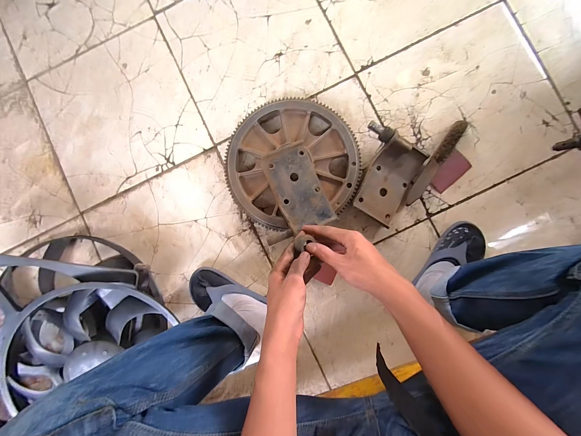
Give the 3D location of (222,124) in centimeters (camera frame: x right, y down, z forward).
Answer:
(-17.6, -24.4, 65.2)

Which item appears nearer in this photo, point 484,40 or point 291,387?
point 291,387

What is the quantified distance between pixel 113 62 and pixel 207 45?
10.26 inches

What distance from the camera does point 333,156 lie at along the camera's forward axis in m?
0.591

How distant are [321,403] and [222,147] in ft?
1.880

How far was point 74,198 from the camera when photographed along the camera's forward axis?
674mm

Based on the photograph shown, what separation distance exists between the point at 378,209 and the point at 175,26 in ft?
2.345

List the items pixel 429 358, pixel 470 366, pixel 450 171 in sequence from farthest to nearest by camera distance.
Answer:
pixel 450 171 → pixel 429 358 → pixel 470 366

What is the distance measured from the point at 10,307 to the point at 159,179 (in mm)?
430

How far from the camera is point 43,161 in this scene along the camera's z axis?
682 mm

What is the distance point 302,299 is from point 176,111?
0.603 metres

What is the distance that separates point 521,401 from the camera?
0.229m

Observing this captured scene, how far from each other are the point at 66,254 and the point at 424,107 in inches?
38.96

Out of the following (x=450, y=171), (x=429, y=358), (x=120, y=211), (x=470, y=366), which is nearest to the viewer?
(x=470, y=366)

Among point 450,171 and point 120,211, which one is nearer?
point 450,171

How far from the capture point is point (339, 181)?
1.931ft

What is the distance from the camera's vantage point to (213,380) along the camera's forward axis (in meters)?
0.386

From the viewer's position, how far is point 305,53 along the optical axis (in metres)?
0.640

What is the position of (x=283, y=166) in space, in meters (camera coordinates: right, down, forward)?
(-0.016, -0.117, 0.573)

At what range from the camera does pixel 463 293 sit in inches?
16.20

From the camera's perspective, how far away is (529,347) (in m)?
0.265

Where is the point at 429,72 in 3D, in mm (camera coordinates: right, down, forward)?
(343, -359, 619)

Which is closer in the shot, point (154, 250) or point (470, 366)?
point (470, 366)
